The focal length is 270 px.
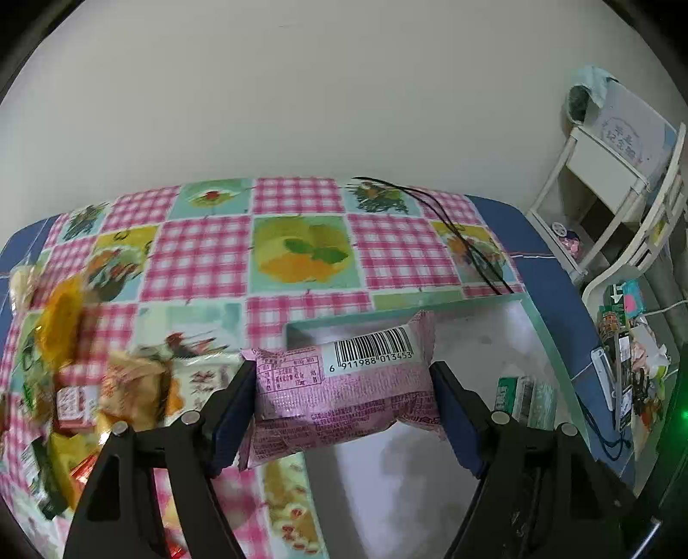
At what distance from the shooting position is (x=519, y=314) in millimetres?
280

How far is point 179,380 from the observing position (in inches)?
6.56

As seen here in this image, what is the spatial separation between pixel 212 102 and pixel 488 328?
45.5 centimetres

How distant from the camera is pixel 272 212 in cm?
31.5

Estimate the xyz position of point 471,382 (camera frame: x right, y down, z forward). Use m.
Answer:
(0.125, 0.084, 0.224)

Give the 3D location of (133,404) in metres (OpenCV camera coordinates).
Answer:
(-0.156, 0.081, 0.138)

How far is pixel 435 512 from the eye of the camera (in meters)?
0.149

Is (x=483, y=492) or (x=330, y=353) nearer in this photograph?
(x=483, y=492)

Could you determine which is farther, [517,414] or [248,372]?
[517,414]

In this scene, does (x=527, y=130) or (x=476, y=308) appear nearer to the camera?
(x=476, y=308)

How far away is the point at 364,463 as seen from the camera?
0.171 m

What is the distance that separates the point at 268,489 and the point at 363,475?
72mm

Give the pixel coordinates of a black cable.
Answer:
[464,241]

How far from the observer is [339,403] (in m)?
0.084

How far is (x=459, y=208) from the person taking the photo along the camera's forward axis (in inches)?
15.88

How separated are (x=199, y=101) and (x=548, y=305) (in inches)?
23.13

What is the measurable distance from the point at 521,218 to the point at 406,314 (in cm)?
44.4

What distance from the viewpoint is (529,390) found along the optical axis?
134mm
